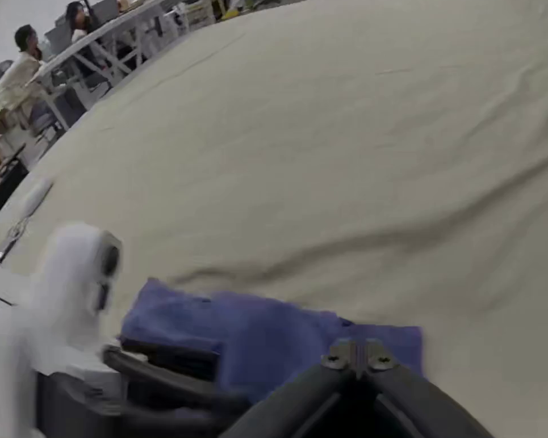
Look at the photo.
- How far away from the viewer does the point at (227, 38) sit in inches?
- 40.4 inches
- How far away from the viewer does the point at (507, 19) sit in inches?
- 19.7 inches
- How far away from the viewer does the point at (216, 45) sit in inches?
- 39.1 inches
